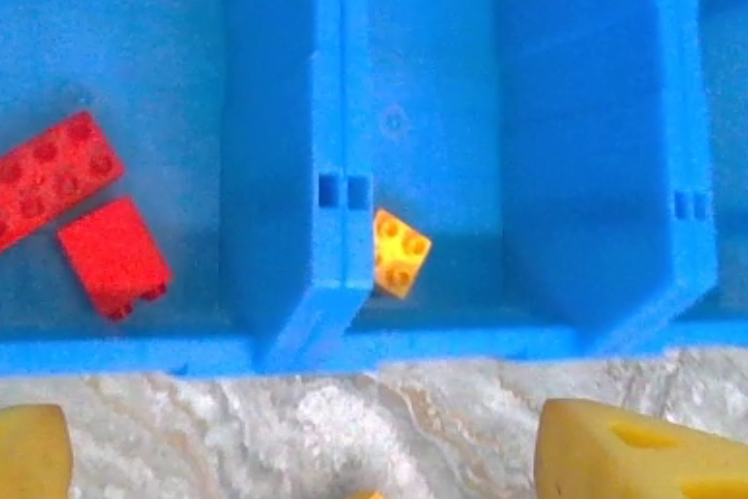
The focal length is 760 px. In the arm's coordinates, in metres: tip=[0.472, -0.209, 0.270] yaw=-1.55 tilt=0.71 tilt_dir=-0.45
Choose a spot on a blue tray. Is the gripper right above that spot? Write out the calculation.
Blue tray: at (78, 362)
Where the gripper would land: (101, 346)
Gap right in the image ~ -0.007 m
Gap up in the image ~ -0.006 m
Image right, in the arm's axes = (cos(yaw), sin(yaw)) = (cos(-1.55), sin(-1.55)) = (0.021, -1.000)
Image up, in the arm's axes = (-sin(yaw), cos(yaw)) = (1.000, 0.021)
Move = gap right * image right + gap up * image up = -0.007 * (0.021, -1.000) + (-0.006) * (1.000, 0.021) = (-0.006, 0.007) m
New position = tip + move = (0.472, -0.209) + (-0.006, 0.007) = (0.466, -0.202) m
Distance to move = sqrt((-0.006)**2 + 0.007**2) = 0.009 m
Lined up (within 0.02 m)? 0.009 < 0.02, so yes
